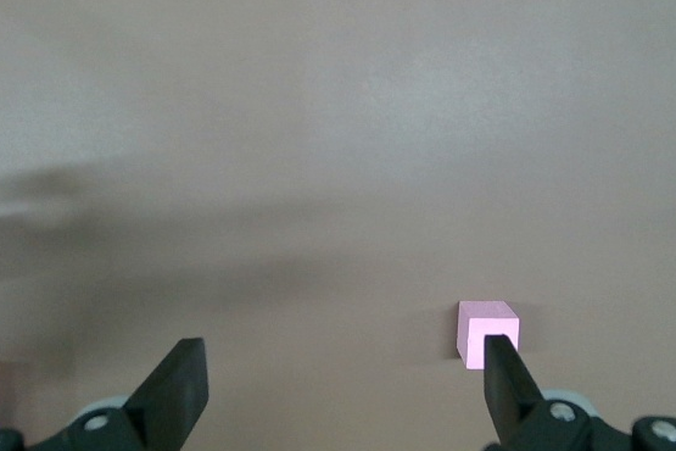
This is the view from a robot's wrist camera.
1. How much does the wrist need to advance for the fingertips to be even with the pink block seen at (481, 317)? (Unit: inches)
approximately 14.7 inches
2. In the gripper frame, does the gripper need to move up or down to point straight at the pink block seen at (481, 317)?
down
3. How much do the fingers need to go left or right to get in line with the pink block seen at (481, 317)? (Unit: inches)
right: 5.4 inches
